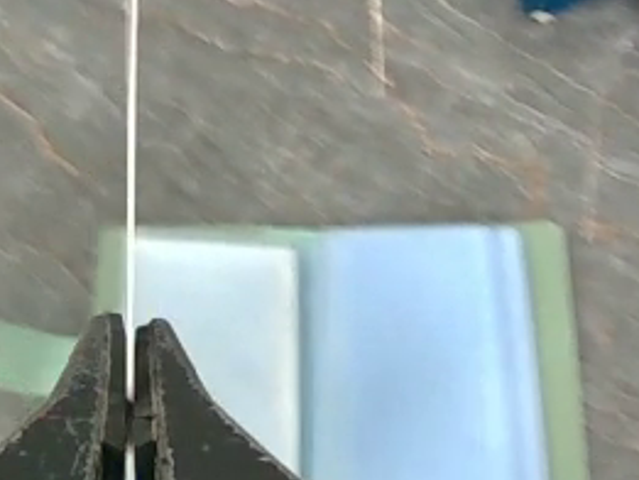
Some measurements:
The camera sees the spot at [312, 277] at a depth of 33 centimetres.
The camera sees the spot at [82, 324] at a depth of 33 centimetres.
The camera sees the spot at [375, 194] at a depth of 35 centimetres.
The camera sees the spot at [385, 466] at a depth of 31 centimetres.
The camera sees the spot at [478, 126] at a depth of 36 centimetres.
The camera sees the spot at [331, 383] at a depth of 32 centimetres.
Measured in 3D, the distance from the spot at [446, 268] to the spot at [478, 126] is 6 centimetres.
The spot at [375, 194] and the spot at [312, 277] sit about 4 centimetres from each other.
